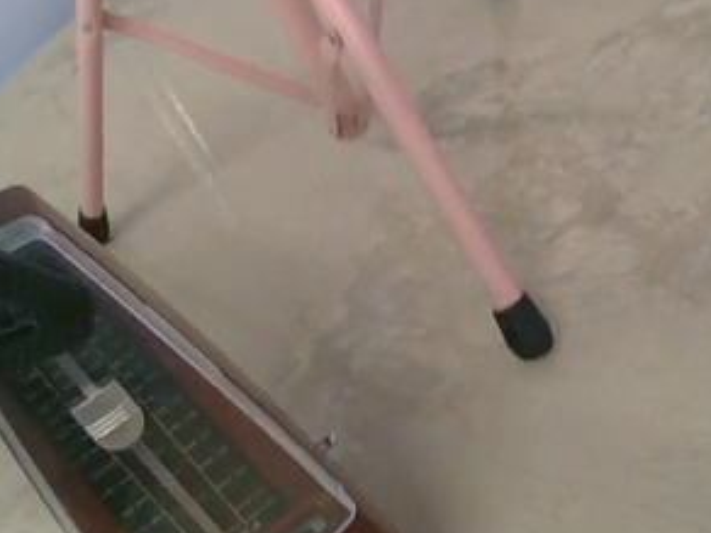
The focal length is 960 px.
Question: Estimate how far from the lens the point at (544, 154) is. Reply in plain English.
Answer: Around 499mm.

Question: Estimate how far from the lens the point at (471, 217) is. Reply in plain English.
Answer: Around 392mm.

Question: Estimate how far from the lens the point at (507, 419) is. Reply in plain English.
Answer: Around 392mm.

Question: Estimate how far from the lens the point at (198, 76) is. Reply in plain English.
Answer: Around 707mm.

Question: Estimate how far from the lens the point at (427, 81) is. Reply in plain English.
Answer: Around 589mm.

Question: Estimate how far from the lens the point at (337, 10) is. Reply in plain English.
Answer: Around 376mm.

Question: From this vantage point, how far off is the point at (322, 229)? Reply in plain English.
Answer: Maybe 524mm.

